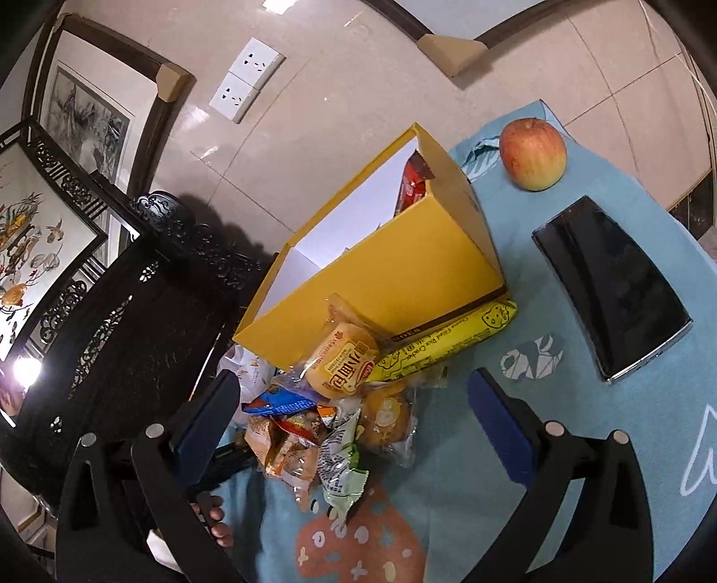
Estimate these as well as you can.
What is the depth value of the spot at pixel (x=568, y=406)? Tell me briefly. About 123mm from the camera.
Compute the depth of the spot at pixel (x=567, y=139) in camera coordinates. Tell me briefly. Somewhere near 242mm.
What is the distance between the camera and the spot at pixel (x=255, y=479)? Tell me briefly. Close to 324mm.
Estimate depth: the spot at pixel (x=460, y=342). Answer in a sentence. I'd estimate 198mm.
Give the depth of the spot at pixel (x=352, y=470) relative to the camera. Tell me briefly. About 173mm from the camera.
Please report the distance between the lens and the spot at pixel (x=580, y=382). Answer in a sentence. I'd say 125mm.
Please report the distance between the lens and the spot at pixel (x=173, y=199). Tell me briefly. Maybe 493mm.
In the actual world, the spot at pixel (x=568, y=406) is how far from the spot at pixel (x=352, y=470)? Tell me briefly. Best guess: 155mm.
